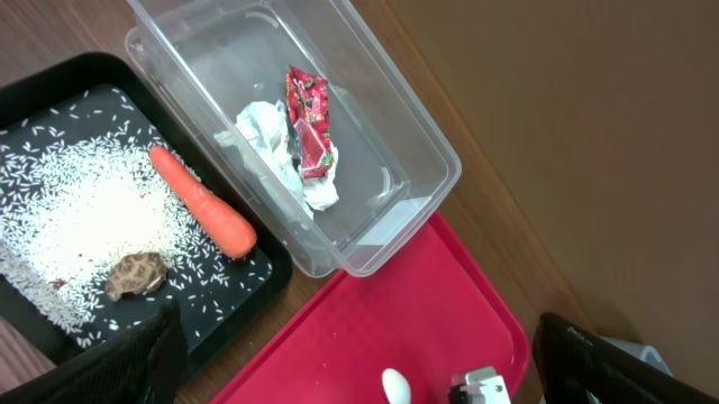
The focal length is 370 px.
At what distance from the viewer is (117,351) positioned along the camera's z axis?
71 mm

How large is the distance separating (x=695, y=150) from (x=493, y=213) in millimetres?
245

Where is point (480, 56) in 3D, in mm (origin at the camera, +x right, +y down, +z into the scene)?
(166, -202, 502)

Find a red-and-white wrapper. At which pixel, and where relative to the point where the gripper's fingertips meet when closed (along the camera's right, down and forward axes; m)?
[309,118], offset (-0.057, -0.130, 0.322)

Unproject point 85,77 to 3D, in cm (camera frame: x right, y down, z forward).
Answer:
(-25.4, -11.6, 33.3)

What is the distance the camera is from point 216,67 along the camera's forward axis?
0.405 metres

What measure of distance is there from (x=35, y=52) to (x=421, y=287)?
47.1 cm

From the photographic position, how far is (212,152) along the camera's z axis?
380 millimetres

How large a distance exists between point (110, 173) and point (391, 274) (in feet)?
1.042

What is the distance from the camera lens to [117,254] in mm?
325

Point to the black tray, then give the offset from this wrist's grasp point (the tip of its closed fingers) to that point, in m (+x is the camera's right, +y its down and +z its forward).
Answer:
(243, 279), offset (-0.119, 0.045, 0.276)

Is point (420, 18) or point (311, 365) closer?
point (311, 365)

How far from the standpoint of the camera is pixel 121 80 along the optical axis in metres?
0.348

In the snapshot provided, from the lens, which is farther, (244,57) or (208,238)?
(244,57)

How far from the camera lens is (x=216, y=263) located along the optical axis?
36.2 cm

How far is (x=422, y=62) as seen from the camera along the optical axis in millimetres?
555

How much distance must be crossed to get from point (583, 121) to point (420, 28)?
0.261 meters

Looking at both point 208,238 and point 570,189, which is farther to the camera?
point 570,189

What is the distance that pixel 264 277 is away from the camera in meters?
0.382

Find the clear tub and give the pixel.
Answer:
[427,152]

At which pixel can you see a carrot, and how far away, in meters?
[202,202], 0.344 meters
